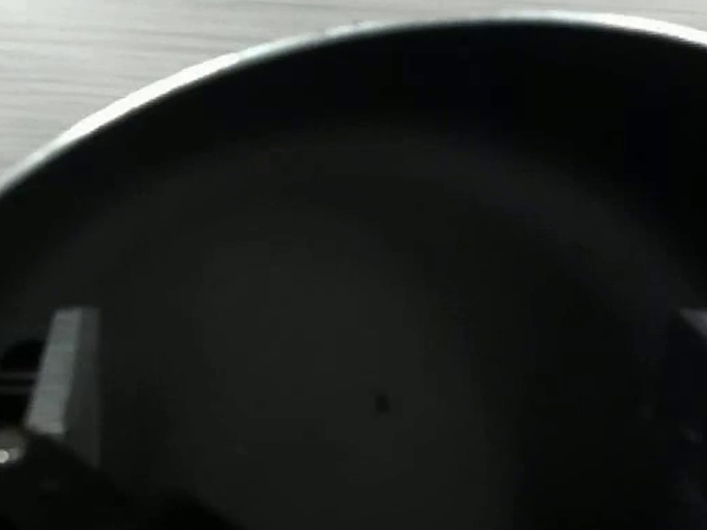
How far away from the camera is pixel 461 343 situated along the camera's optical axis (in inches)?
8.67

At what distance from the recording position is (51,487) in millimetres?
106

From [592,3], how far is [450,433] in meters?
0.119

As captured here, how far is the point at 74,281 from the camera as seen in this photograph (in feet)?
0.639

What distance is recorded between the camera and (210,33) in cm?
25.1

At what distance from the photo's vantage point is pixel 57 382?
0.128 meters

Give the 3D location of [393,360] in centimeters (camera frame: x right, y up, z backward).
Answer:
(0.8, -2.0, -21.8)

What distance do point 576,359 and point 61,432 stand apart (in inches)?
5.22

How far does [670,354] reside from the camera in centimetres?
16.6

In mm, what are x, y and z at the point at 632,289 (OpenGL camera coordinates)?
(56, -5, -222)

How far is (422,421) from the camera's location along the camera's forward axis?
0.728 ft

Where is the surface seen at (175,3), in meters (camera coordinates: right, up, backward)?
(-0.044, 0.065, -0.248)

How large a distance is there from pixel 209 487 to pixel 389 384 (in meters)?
0.044

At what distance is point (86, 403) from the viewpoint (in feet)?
0.411

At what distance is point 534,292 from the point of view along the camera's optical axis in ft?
0.724
